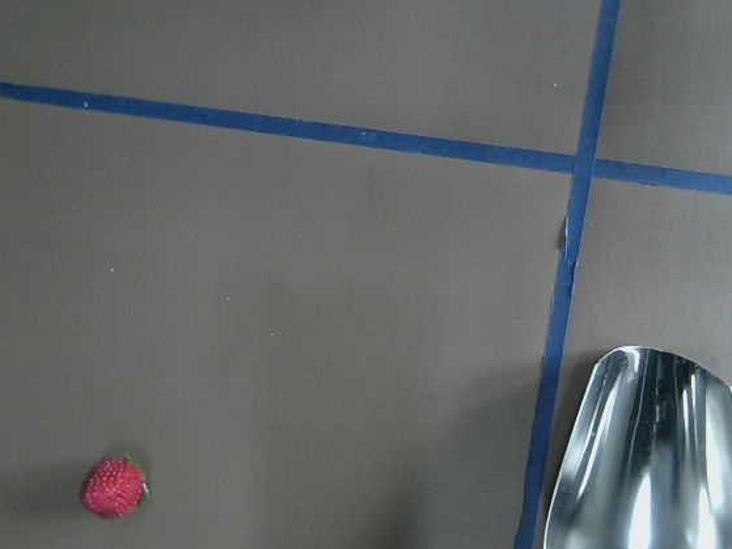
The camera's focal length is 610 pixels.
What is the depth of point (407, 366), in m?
0.34
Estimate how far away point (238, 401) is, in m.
0.35
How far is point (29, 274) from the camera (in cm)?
35.5
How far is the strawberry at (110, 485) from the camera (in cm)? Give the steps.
Physical span ~ 3.2 cm
Edges: (92, 467), (134, 509)
Span in pixels = sqrt((134 - 92)**2 + (509 - 467)**2) = 59 px
Depth = focal length * physical span / span in pixels = 610 * 3.2 / 59 = 33.1 cm
